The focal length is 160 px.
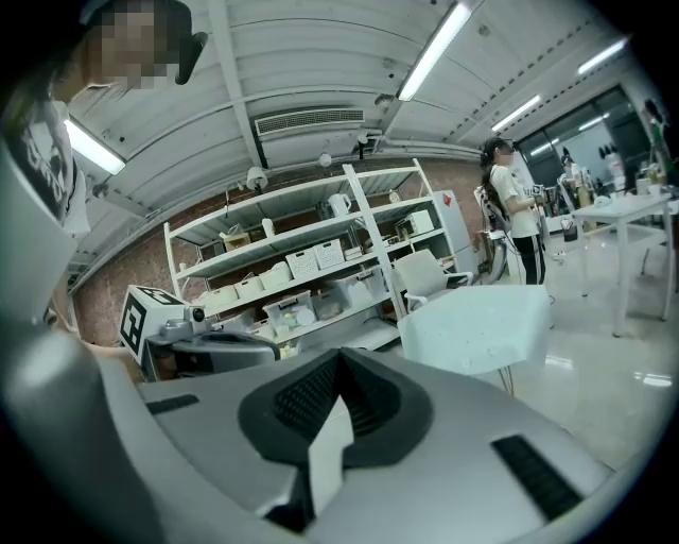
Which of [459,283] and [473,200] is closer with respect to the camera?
[459,283]

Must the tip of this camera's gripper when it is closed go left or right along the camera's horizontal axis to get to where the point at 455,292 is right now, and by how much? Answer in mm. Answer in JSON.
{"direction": "right", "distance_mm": 648}

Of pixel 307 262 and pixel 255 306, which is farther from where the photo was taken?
pixel 255 306

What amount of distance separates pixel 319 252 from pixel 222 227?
1.146 m

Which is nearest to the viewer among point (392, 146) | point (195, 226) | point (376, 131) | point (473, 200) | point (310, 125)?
point (195, 226)

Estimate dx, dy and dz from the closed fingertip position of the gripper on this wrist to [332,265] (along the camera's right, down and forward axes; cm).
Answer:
(-2.8, -9.6, 129.0)

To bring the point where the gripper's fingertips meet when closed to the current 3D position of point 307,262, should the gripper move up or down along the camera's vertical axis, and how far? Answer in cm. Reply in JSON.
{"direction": "up", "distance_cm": 11.4}

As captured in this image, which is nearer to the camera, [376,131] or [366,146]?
[376,131]

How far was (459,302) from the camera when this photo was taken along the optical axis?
633 millimetres

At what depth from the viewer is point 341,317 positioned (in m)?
1.375

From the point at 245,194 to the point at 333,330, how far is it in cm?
215.8

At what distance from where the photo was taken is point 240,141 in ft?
4.860

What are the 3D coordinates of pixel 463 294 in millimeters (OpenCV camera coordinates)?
(642, 126, 681)

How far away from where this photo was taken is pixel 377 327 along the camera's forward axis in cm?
178.9

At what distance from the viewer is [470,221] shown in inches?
107.69

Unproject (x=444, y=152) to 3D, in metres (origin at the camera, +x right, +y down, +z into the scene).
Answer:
(2.133, -2.334, 2.388)

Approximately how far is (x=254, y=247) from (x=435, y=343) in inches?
55.59

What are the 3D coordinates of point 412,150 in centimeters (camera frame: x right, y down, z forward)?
(128.3, -203.0, 218.7)

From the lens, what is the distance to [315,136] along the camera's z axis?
1.560 m

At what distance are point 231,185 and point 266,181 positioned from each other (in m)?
0.760

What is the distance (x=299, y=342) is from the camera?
137.2 centimetres

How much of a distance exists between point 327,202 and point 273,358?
2080 millimetres

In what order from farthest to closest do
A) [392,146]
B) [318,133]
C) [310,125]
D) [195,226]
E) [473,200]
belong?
[473,200]
[392,146]
[318,133]
[310,125]
[195,226]

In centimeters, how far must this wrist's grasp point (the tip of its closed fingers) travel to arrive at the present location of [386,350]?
174.5

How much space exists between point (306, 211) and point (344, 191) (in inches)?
21.93

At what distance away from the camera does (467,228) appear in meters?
2.694

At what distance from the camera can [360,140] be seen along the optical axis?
1.637 m
